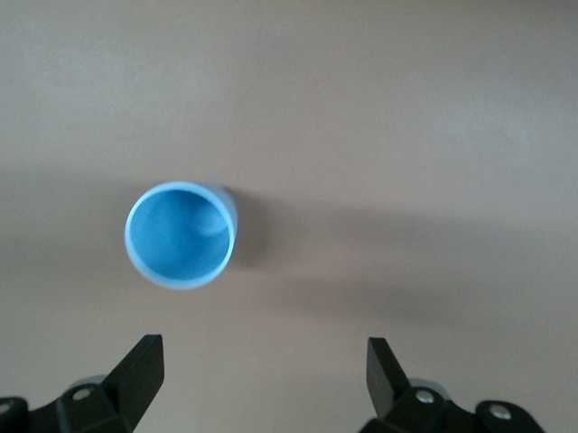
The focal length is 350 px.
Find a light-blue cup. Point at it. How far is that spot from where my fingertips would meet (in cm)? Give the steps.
Where the fingertips would meet: at (268, 345), depth ≈ 16.4 cm
Light-blue cup: at (181, 225), depth ≈ 34.5 cm
Forward = object depth - fingertip depth = 34.5 - 16.4 = 18.1 cm
Right of the fingertips ≈ -9.7 cm
Down from the fingertips ≈ -5.3 cm
Distance = sqrt(forward^2 + right^2 + down^2) = sqrt(18.1^2 + (-9.7)^2 + (-5.3)^2) = 21.2 cm
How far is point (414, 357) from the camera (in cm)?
40.1
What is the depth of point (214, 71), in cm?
33.2
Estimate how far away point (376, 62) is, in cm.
33.6
